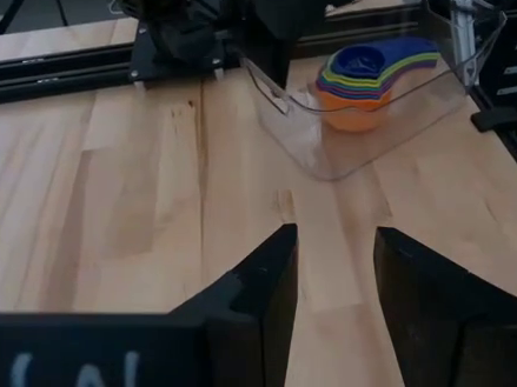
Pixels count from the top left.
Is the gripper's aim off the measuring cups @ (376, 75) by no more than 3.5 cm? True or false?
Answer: False.
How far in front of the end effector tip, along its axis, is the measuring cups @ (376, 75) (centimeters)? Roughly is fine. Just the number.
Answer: 32
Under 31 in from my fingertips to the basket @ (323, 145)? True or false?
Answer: True.
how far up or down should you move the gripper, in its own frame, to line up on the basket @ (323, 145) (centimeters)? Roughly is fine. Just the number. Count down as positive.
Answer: 6
